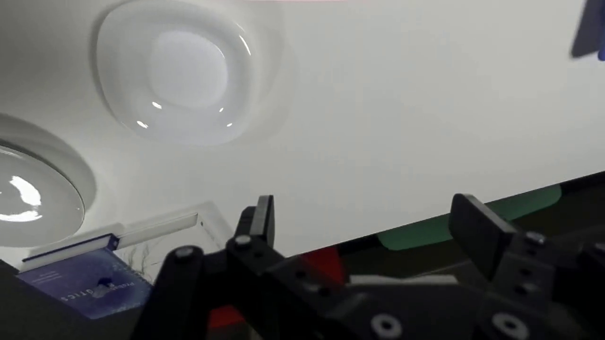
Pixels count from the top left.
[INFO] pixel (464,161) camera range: 68.3 cm
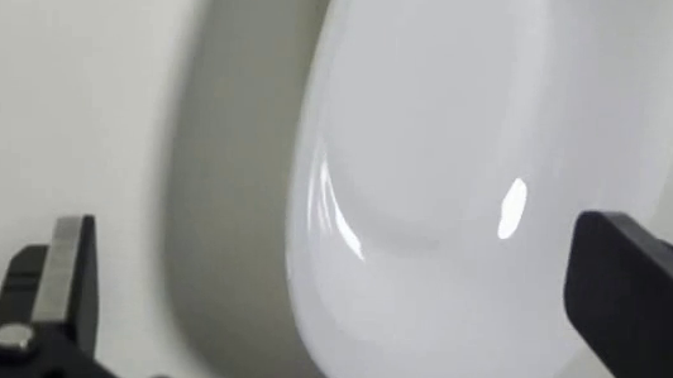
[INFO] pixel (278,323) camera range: 28.0 cm
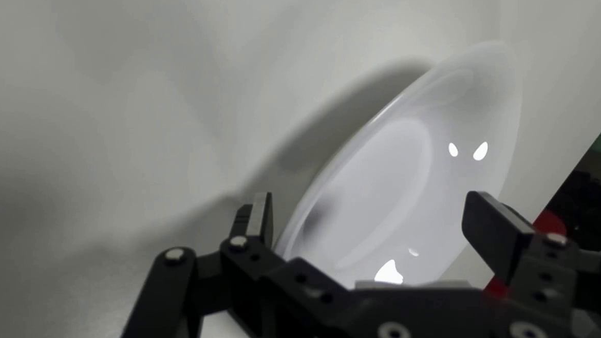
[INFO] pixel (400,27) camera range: 17.5 cm
